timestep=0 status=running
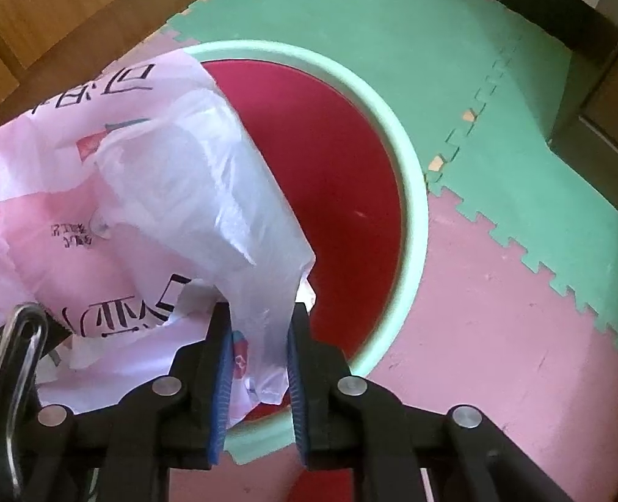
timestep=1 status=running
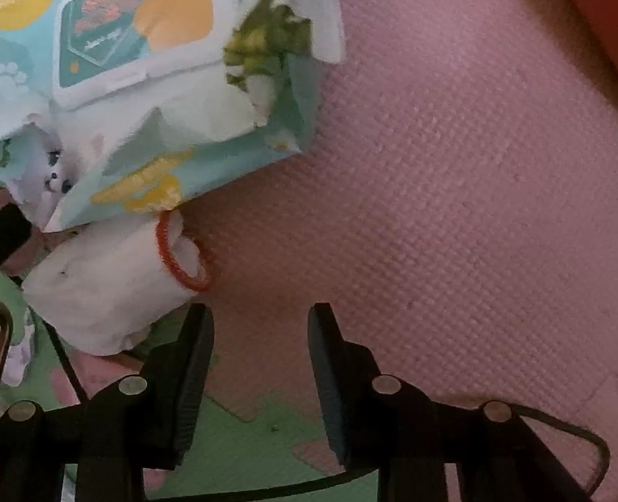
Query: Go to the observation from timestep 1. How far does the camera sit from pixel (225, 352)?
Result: Approximately 14.1 cm
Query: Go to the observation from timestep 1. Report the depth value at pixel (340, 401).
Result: Approximately 8.1 cm
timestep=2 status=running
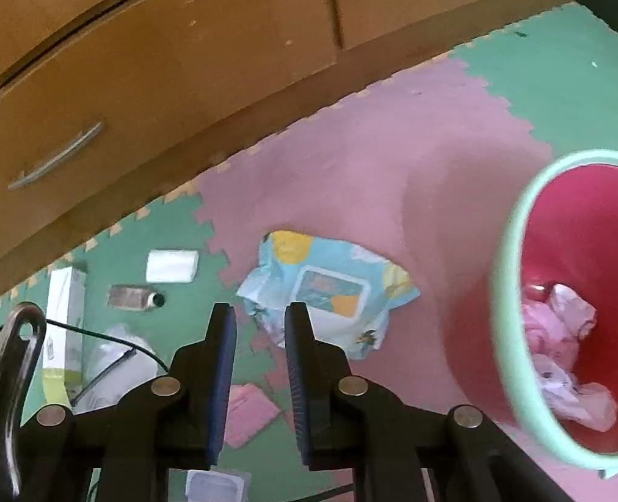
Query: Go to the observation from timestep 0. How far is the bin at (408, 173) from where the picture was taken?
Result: Approximately 18.2 cm
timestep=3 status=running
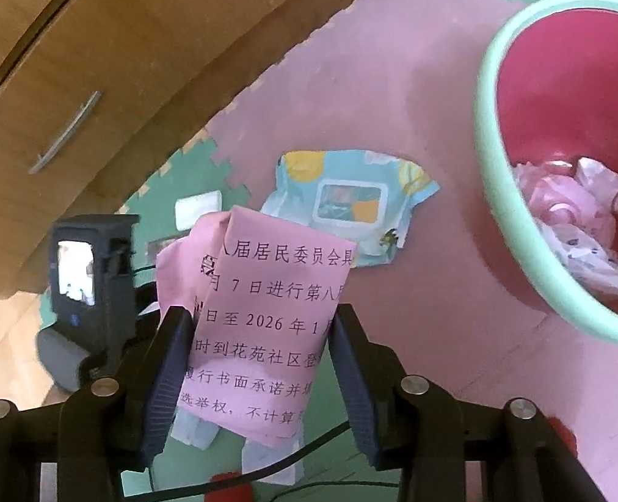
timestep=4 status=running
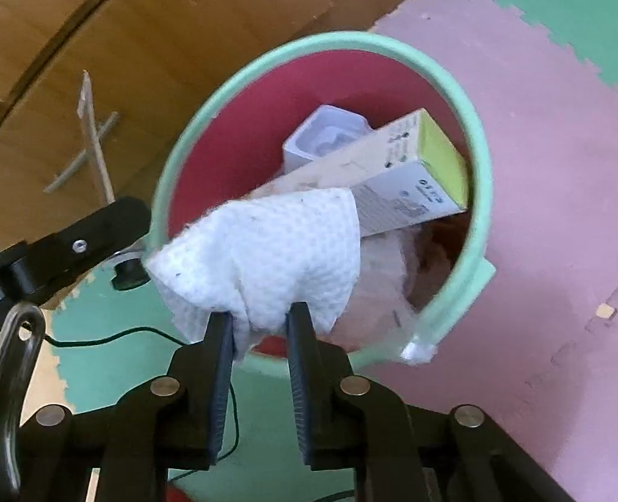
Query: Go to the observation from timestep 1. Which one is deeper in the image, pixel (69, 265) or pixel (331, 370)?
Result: Pixel (69, 265)
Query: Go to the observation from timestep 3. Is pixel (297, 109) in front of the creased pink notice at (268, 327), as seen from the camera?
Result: No
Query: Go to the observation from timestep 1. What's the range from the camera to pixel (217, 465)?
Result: Approximately 15.3 cm
